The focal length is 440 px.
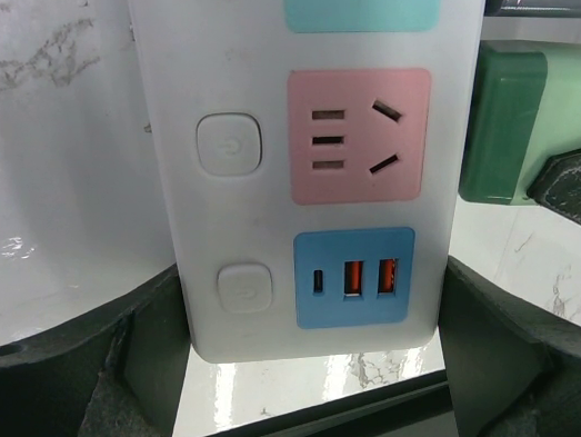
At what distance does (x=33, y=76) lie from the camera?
0.373 ft

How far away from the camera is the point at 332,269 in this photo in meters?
0.12

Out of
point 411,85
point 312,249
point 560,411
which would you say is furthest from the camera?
point 312,249

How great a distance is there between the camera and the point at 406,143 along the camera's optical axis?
0.343 ft

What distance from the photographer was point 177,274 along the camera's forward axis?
0.13 metres

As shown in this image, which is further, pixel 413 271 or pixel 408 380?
pixel 408 380

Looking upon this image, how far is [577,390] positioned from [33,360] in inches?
3.29

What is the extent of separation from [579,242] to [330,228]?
20.6 cm

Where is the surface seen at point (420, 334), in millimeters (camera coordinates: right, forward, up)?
(41, 135, -36)

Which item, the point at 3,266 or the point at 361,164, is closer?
the point at 361,164

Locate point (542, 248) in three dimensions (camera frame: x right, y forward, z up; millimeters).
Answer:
(140, 232, -17)

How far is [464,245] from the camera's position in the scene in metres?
0.20

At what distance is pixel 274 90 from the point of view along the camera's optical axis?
97 millimetres

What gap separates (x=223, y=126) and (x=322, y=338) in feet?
0.23

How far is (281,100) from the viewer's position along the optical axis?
9.9 centimetres

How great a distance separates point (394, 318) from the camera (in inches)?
5.16

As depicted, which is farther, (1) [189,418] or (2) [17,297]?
(1) [189,418]

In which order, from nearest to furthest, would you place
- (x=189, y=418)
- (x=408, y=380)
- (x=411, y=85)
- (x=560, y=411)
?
(x=560, y=411) < (x=411, y=85) < (x=189, y=418) < (x=408, y=380)

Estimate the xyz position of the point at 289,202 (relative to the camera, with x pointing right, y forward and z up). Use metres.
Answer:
(0.000, 0.111, 0.004)

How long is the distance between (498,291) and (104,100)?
116mm

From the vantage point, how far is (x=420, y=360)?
0.23 metres

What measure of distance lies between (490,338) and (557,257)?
0.595ft

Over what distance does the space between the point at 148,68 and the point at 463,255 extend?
170 mm
